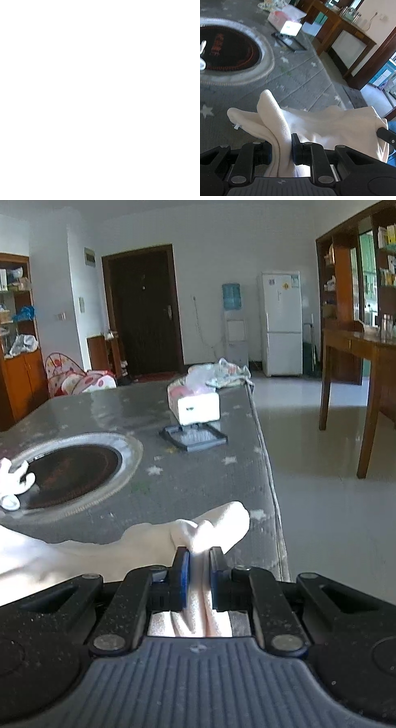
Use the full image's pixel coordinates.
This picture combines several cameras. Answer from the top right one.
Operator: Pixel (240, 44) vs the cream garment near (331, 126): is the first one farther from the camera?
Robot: yes
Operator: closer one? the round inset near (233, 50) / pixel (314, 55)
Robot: round inset near (233, 50)
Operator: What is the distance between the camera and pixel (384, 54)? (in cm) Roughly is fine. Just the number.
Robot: 179
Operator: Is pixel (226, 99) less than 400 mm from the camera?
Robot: yes
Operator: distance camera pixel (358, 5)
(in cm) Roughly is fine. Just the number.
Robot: 204
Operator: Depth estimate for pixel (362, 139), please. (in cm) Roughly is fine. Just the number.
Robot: 23
